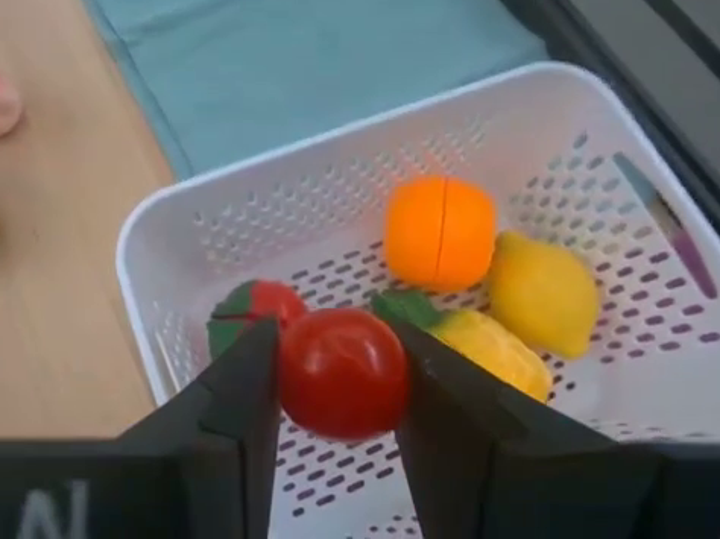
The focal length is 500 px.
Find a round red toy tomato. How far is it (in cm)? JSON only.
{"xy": [344, 387], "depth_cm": 8.4}
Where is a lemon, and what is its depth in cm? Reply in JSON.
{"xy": [543, 290], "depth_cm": 21.1}
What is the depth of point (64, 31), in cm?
29.4
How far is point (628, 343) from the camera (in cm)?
21.4
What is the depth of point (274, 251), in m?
0.237
